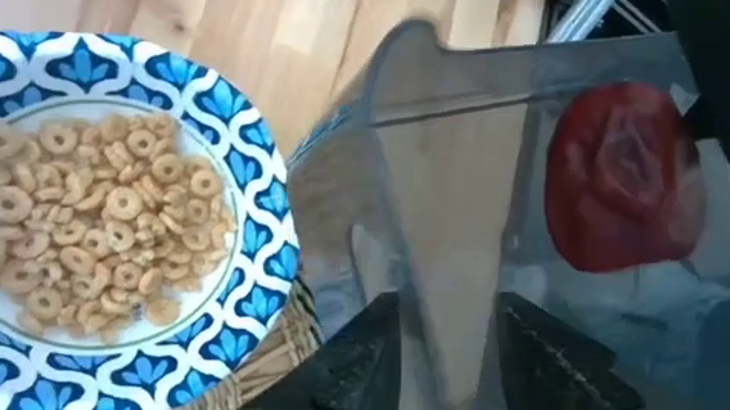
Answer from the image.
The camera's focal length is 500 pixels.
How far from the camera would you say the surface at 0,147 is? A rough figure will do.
241mm

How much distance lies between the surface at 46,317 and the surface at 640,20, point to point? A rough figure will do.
590mm

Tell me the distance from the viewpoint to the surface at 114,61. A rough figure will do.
244mm

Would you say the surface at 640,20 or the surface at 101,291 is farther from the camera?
The surface at 640,20

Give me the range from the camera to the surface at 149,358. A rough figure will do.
259mm

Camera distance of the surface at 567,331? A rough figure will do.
81mm

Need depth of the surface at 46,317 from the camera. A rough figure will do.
251mm

